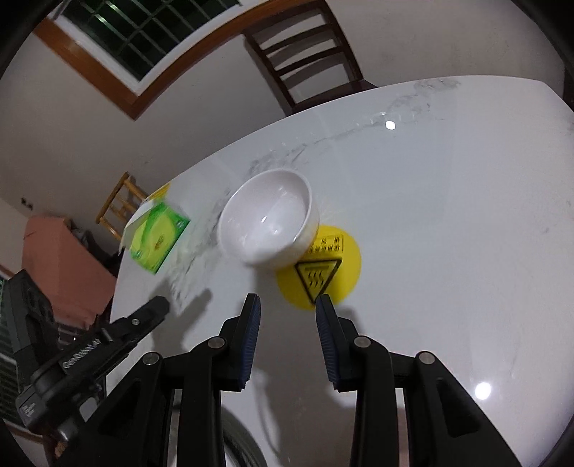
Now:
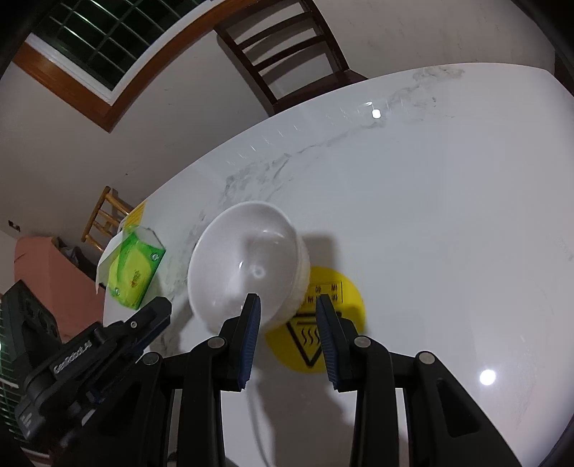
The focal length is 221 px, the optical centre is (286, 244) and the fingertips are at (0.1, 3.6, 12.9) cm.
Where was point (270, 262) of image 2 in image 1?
[287, 219]
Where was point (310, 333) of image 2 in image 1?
[315, 276]
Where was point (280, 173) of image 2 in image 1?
[297, 158]
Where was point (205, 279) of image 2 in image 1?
[234, 227]
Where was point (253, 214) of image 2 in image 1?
[278, 179]
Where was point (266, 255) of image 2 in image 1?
[284, 215]
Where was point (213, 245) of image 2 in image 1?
[243, 202]
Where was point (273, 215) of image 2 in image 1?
[294, 180]
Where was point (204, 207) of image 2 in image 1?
[229, 185]
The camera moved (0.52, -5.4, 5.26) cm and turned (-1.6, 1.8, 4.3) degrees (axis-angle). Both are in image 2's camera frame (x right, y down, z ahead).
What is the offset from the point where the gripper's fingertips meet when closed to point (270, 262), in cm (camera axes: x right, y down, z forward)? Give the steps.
Same point in image 1: (287, 219)
Lens distortion: small
Without the rotation = (287, 219) rotated by (1.6, -1.8, -4.3) degrees = (278, 213)
Shift in y = 213 - 262 = -49 px
Pixels from centre = 213 - 244 = -31 px
Depth = (focal length * move down - pixels from centre * move ahead) / shift = (221 * (-5.4) - (-31) * 5.26) / (-49) = (-1193.4 - (-163.06)) / (-49) = -1030.34 / (-49) = 21.0 cm
Right of the camera = (x - centre x) * depth / focal length = (270 - 286) * 21.0 / 221 = -1.5 cm
Down from the camera = (y - centre y) * depth / focal length = (262 - 244) * 21.0 / 221 = 1.7 cm
From the fingertips = (right, down, depth) - fingertips = (-1.5, 1.7, 21.0) - (0.1, 3.6, 12.9) = (-1.6, -1.9, 8.1) cm
Between the fingers? no
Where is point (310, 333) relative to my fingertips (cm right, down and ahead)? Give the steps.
Same point in image 1: (315, 276)
Lens distortion: too large to triangulate
Depth: about 18.6 cm
Right of the camera: about 2.2 cm
Down from the camera: about 8.0 cm
From the fingertips = (right, down, depth) - fingertips = (2.2, 8.0, 18.6) - (0.1, 3.6, 12.9) = (2.1, 4.4, 5.7) cm
Between the fingers? no
